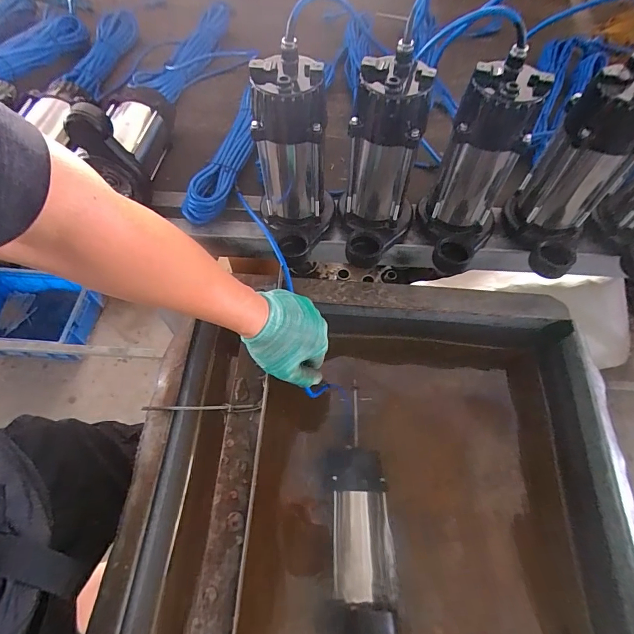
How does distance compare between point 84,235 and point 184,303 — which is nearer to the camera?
point 84,235

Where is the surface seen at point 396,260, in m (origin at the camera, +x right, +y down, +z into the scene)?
(0.136, -0.096, 0.642)

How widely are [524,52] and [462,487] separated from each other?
0.567 meters

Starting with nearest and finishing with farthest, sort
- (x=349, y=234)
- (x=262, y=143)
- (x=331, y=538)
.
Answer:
1. (x=262, y=143)
2. (x=331, y=538)
3. (x=349, y=234)

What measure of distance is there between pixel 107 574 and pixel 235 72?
0.878m

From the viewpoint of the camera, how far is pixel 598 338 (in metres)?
1.203

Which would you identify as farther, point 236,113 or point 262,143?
point 236,113

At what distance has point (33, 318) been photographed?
1.388 meters

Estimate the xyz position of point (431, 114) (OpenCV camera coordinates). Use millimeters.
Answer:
(229, -404, 753)

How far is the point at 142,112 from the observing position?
62.3 centimetres

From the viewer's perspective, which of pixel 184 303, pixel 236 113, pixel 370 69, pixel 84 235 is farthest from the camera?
pixel 236 113

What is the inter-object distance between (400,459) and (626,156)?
0.501m

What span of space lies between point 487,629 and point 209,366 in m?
0.529

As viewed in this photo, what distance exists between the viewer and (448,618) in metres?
0.490

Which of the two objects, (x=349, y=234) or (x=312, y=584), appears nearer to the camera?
(x=312, y=584)

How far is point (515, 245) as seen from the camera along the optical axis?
609 millimetres

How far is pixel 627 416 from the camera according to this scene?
4.026 feet

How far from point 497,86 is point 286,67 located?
0.793ft

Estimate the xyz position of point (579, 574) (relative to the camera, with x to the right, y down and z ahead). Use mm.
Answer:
(334, 329, 481)

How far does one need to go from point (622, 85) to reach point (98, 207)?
0.546 metres

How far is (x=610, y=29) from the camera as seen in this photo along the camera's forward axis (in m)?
0.855

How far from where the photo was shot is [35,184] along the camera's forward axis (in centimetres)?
21.0

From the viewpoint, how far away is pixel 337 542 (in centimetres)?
52.2
